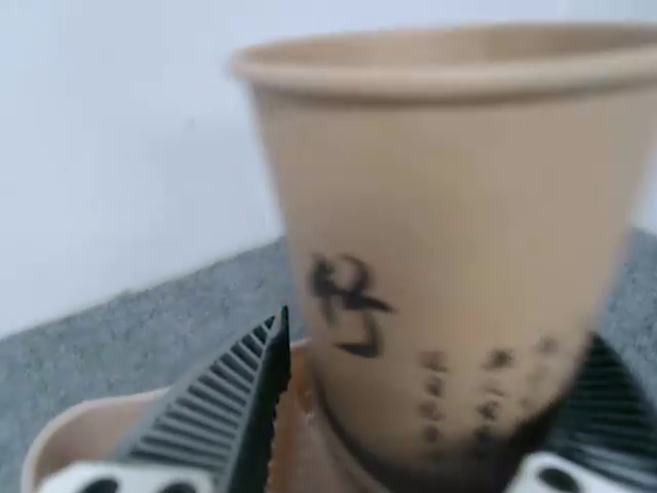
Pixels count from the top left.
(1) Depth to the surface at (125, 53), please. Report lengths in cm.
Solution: 26.5 cm or so.
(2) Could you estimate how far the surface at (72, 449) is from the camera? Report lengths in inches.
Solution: 5.0 in, roughly.
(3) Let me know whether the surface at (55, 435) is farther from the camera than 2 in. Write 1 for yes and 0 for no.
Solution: 1
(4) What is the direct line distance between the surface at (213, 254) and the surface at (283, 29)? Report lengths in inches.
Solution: roughly 7.2 in
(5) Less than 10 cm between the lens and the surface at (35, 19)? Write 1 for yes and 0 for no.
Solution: 0
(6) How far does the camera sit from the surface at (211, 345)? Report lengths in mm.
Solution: Depth: 335 mm.
